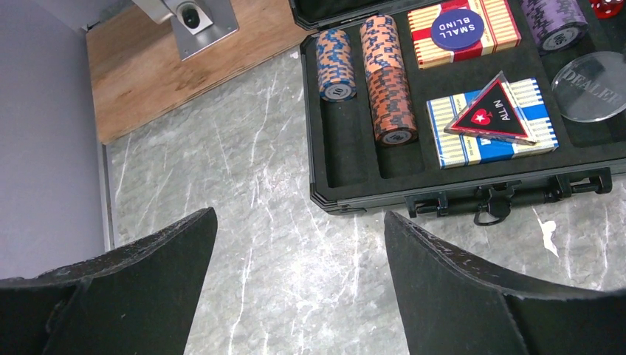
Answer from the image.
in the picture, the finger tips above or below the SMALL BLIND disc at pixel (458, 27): below
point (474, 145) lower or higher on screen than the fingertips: higher
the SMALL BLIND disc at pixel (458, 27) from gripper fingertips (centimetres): 27
